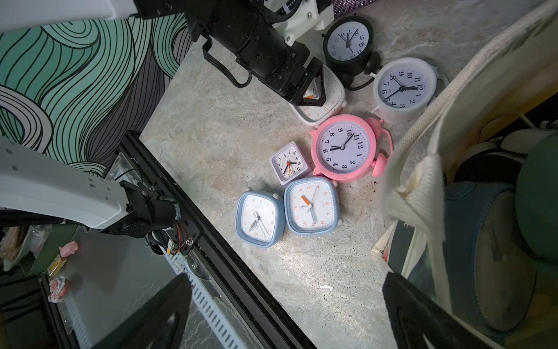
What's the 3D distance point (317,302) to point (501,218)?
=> 27.7 cm
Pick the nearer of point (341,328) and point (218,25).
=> point (218,25)
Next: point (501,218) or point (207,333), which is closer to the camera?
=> point (501,218)
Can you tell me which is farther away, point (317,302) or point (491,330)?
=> point (317,302)
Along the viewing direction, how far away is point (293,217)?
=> 35.2 cm
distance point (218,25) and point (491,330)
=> 37.0 cm
